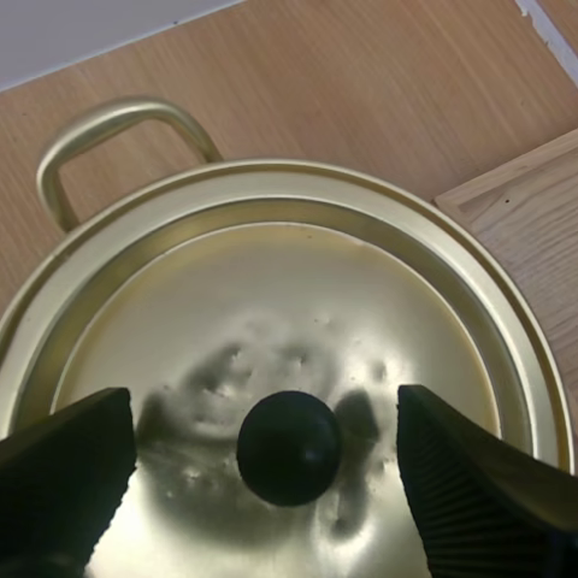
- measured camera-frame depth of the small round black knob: 11 cm
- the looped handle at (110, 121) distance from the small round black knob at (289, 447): 10 cm
